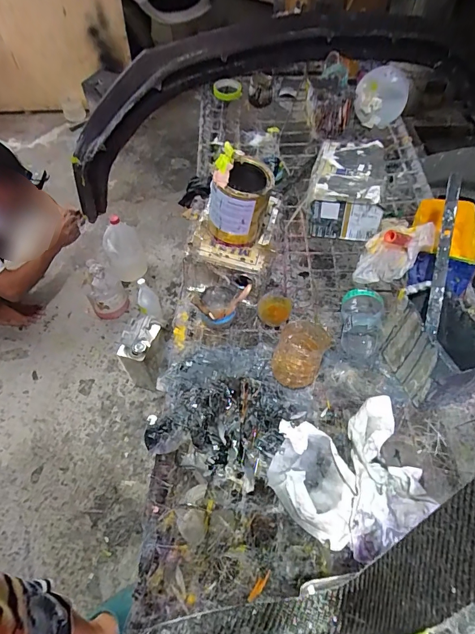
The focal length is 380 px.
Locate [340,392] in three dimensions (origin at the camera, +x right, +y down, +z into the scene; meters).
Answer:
(0.179, 0.131, 0.661)

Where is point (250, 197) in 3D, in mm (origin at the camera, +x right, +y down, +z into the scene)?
(22, -198, 628)

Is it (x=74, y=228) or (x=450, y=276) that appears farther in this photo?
(x=74, y=228)

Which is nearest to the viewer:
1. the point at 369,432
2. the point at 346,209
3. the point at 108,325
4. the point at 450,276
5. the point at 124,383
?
the point at 369,432

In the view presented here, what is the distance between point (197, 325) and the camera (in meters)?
0.755

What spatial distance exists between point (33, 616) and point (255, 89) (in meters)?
1.424

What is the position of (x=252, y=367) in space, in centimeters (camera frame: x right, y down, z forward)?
(2.7, 9.1, 68.9)

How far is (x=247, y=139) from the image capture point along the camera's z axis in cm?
124.2

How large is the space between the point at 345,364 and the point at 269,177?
36.7 centimetres

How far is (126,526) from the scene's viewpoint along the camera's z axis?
122.2 centimetres

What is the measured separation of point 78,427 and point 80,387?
6.60 inches

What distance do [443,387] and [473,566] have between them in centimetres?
37.6

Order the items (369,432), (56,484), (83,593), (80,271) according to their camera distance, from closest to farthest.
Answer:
(369,432)
(83,593)
(56,484)
(80,271)

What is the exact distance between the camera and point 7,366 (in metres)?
1.621

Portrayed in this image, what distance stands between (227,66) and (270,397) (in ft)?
4.016

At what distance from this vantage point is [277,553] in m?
0.533

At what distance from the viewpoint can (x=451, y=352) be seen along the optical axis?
64.2 cm

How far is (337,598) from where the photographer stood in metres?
0.328

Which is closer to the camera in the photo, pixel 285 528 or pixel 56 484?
pixel 285 528

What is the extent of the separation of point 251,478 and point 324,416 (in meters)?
0.161

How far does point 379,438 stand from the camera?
0.609 meters

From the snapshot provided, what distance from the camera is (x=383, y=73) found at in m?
1.110

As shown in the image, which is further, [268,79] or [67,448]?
[67,448]
